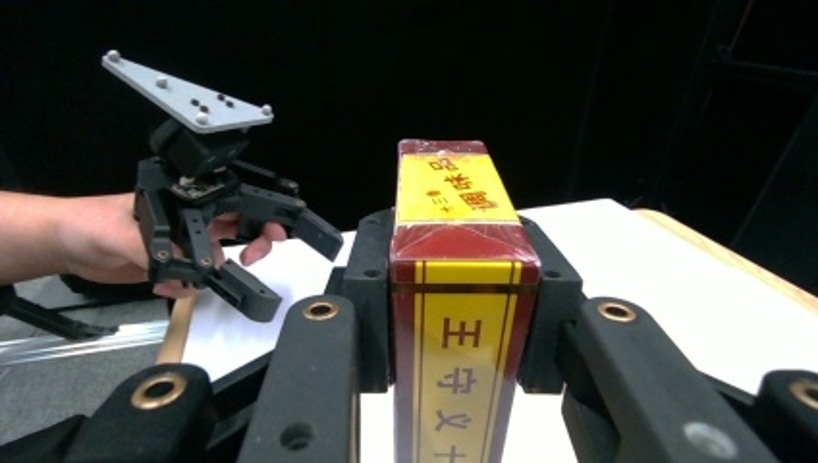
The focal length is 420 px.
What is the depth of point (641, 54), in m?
1.106
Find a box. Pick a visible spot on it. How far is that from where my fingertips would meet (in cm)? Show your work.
Where the fingertips would meet: at (441, 255), depth ≈ 11.2 cm
Box: at (463, 263), depth ≈ 7.4 cm
Ahead = object depth − fingertip depth = 7.4 − 11.2 = -3.8 cm
Right of the fingertips ≈ 0.1 cm
Down from the fingertips ≈ -0.1 cm
Straight-line distance = √(ahead² + right² + down²) = √((-3.8)² + 0.1² + (-0.1)²) = 3.8 cm
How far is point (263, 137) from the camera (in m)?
0.930
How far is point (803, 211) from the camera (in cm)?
109.1
